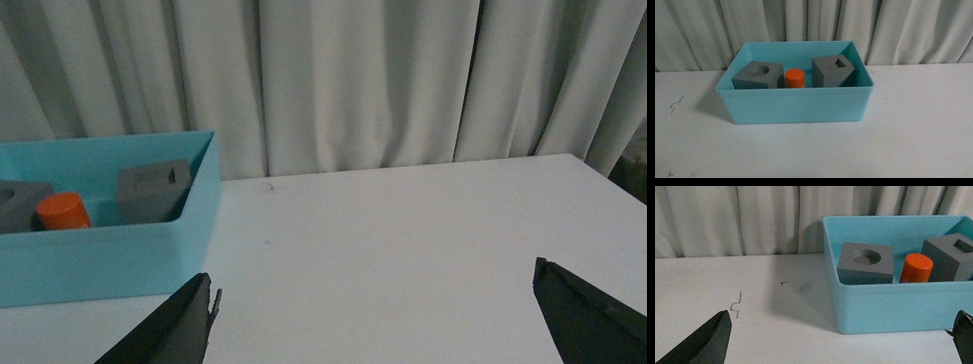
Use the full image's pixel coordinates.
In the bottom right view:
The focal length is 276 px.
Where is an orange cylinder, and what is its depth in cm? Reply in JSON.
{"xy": [916, 268], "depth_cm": 44.9}
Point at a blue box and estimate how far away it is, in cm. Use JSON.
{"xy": [915, 306], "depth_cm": 40.4}
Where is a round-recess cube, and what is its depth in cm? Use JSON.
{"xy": [867, 263], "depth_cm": 47.3}
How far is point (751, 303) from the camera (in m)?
0.499
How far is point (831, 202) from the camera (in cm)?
56.8
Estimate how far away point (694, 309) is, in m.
0.484
